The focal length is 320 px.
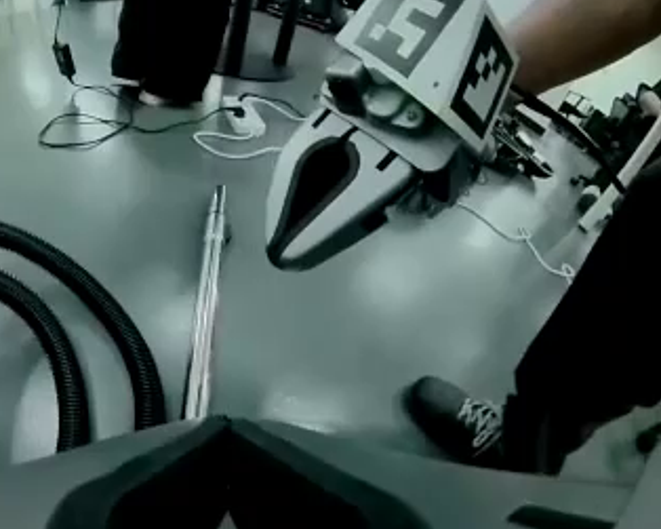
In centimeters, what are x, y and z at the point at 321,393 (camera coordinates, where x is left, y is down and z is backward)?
(0.8, 19.5, -47.6)

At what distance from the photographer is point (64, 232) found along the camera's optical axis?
439mm

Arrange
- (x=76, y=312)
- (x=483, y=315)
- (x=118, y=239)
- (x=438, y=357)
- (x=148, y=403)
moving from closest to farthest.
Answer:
(x=148, y=403) → (x=76, y=312) → (x=118, y=239) → (x=438, y=357) → (x=483, y=315)

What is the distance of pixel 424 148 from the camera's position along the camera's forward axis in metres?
0.183

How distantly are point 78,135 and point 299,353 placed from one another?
0.773 metres

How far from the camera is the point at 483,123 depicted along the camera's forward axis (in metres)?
0.182

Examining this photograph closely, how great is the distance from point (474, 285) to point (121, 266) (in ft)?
2.659

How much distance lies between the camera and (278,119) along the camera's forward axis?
3.406 ft

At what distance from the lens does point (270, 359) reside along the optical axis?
1.560 ft

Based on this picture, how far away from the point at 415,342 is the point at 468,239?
0.484m

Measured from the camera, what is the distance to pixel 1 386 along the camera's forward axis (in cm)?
25.4

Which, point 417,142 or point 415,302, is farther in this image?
point 415,302

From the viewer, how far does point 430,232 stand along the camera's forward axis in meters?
0.906

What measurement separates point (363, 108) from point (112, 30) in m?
2.101

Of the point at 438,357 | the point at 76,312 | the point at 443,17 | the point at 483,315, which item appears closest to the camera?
the point at 443,17

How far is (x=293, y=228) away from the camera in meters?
0.214

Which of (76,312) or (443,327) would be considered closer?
(76,312)

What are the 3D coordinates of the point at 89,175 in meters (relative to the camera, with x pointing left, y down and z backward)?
(0.515, -0.203, -0.549)

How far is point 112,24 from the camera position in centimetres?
140.6

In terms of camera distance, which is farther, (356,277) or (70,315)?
(356,277)

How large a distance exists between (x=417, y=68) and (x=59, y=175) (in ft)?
2.388

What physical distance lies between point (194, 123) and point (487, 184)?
47.06 inches

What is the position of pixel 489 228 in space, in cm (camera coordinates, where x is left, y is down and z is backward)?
(-53.9, -11.6, -109.5)
